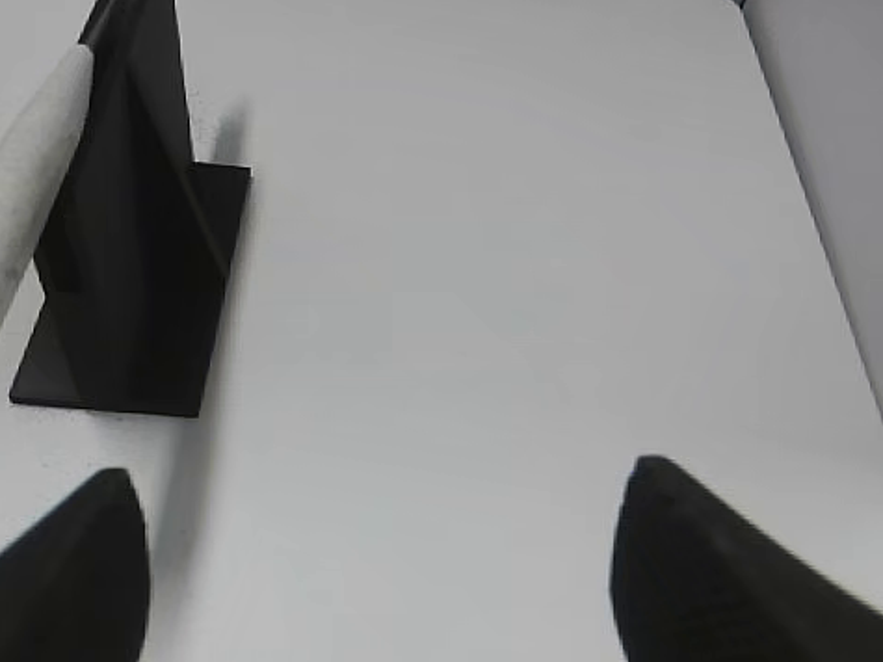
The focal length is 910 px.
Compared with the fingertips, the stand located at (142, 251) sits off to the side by ten centimetres left.
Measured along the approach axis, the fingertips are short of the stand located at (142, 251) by twenty-eight centimetres.
